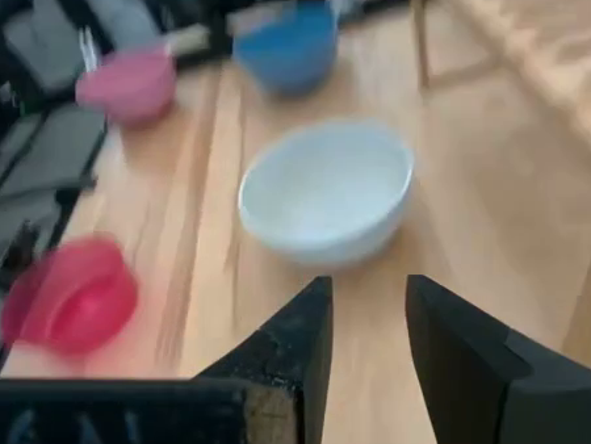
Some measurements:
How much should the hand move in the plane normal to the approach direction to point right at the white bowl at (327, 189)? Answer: Left by 9 millimeters / down by 61 millimeters
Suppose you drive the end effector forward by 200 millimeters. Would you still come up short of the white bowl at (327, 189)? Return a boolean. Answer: True
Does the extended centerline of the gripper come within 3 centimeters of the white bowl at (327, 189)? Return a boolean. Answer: False
